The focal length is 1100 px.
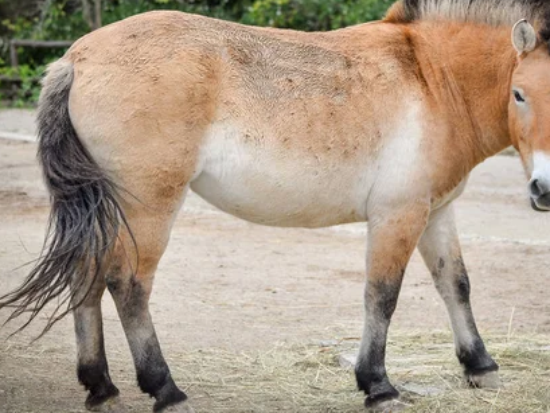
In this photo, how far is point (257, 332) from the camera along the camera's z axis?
692 centimetres

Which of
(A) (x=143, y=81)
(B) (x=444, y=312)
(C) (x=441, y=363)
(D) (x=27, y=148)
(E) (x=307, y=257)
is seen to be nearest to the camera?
(A) (x=143, y=81)

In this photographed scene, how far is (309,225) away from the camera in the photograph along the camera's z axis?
5548 millimetres

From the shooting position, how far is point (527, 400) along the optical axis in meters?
5.12

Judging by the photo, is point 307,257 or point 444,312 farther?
point 307,257

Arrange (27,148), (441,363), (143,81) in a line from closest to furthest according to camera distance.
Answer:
(143,81) → (441,363) → (27,148)

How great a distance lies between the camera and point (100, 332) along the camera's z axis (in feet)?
17.1

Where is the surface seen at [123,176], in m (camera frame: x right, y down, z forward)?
(-0.69, -0.13, 5.01)

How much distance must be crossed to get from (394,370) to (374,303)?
2.54 feet

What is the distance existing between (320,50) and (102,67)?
111 centimetres

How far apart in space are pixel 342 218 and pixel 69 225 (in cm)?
138

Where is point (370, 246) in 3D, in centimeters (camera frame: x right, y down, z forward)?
(47, 20, 544)

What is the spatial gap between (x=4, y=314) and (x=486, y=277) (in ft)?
12.0

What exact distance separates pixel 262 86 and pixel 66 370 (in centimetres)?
188

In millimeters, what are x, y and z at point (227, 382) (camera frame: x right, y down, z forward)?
(-247, 927, 5814)

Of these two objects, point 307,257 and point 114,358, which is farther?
point 307,257

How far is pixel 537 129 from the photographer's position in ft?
17.1

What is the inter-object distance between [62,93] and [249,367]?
1922 millimetres

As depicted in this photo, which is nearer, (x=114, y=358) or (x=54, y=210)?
(x=54, y=210)

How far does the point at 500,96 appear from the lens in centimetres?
557

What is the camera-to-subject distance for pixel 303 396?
5.60m

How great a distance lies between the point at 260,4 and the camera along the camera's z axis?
2213cm

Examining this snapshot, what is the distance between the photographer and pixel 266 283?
8.30 meters
